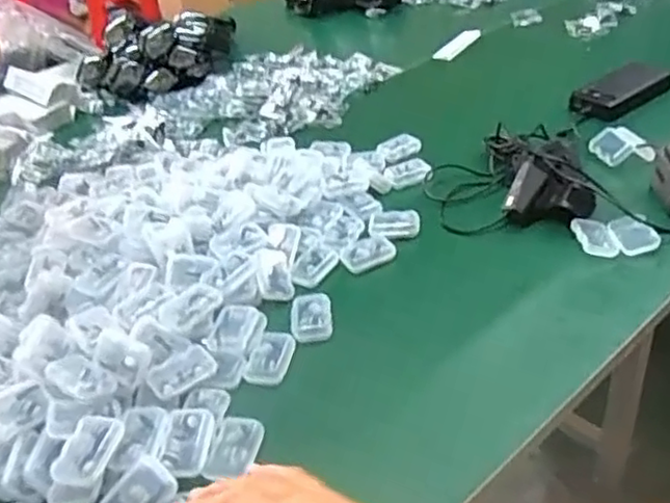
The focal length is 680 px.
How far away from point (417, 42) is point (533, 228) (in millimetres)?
817

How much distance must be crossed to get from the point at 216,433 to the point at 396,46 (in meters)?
1.103

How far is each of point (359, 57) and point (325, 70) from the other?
0.219 feet

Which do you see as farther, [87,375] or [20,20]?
[20,20]

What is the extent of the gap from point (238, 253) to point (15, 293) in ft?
0.746

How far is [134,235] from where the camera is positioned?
697 mm

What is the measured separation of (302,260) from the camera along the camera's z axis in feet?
2.326

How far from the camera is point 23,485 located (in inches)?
19.61

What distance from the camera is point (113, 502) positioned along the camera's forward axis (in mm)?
483

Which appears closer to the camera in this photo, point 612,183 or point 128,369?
point 128,369

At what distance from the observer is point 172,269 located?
25.46 inches

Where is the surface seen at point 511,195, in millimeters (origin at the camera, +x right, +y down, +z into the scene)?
(189, -60, 728)

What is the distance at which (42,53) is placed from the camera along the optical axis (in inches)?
100.04

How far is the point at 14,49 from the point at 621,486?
7.829 feet

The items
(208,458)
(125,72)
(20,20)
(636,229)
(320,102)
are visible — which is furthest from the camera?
(20,20)

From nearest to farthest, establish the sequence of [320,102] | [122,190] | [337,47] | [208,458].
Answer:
1. [208,458]
2. [122,190]
3. [320,102]
4. [337,47]

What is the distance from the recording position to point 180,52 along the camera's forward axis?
3.724ft

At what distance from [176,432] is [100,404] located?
7.2cm

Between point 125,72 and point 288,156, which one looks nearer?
point 288,156

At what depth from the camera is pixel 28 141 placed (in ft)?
3.258

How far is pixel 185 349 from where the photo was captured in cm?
59.4

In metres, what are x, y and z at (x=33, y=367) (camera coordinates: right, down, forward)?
(-0.247, 0.095, 0.557)

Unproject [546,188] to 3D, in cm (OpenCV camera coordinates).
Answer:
(22.6, -6.7, 72.5)
